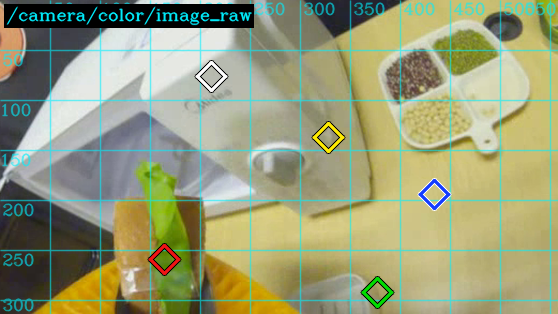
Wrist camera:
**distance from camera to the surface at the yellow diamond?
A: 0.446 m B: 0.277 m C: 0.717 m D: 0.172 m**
B

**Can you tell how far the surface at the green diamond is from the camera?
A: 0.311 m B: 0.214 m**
A

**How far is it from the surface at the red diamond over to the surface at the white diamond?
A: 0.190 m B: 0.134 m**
B

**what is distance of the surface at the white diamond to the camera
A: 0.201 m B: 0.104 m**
A

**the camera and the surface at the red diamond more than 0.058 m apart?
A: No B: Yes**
B

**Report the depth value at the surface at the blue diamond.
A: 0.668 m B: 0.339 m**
B

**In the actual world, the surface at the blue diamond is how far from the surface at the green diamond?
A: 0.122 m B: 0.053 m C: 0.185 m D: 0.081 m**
A

